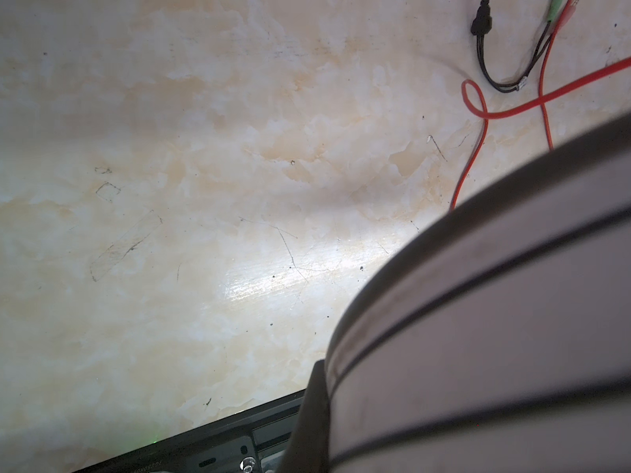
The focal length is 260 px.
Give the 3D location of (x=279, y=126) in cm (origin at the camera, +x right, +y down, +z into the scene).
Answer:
(-3.0, -9.0, 23.0)

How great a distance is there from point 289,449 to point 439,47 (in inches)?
12.21

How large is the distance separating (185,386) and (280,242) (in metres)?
0.160

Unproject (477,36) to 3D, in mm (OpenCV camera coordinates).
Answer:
(162, -187, 244)

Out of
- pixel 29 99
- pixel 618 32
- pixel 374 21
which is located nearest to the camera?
pixel 29 99

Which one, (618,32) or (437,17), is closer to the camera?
(437,17)

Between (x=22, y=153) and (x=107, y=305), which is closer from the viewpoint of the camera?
(x=22, y=153)

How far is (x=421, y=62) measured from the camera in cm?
24.3

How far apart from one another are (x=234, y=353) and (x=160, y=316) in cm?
7.6

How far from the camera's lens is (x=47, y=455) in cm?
25.9

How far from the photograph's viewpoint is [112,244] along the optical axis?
226 millimetres

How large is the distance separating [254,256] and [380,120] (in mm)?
170

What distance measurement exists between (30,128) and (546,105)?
485mm

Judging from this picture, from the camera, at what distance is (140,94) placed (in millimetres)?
205

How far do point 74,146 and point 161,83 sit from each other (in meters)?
0.075

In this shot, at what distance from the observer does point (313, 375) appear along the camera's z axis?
0.304 ft

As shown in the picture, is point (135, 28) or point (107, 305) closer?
point (135, 28)

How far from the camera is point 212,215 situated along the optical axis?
237 millimetres

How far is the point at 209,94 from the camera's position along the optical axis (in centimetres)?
21.3

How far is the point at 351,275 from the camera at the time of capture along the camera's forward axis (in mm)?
283

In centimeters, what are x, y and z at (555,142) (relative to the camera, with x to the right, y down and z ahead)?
(29.8, -10.9, 30.2)

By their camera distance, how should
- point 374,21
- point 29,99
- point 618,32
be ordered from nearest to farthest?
point 29,99, point 374,21, point 618,32

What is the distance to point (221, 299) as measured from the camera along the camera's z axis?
0.258 m
